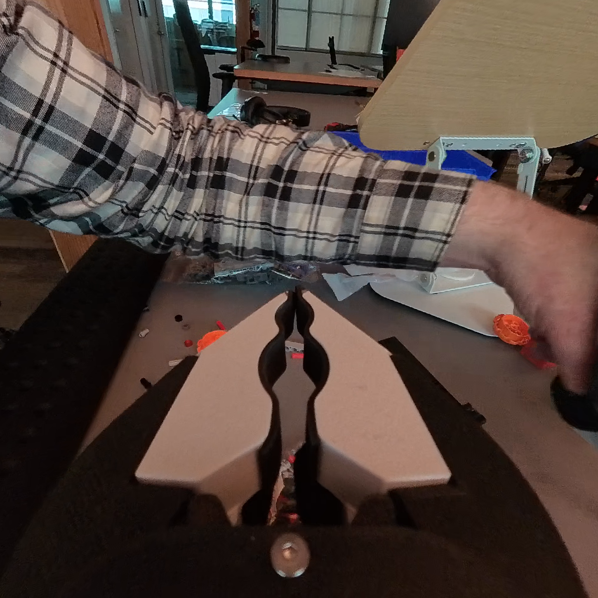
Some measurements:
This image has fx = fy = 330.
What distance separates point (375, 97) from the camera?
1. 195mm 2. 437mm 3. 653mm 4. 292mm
4.

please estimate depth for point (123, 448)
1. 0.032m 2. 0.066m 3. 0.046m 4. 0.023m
2.

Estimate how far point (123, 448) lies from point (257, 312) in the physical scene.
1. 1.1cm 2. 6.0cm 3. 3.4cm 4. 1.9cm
2.

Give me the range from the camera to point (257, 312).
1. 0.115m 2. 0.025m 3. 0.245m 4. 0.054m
1.

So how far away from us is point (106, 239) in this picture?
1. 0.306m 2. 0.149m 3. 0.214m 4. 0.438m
4.

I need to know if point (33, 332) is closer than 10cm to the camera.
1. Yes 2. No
2.

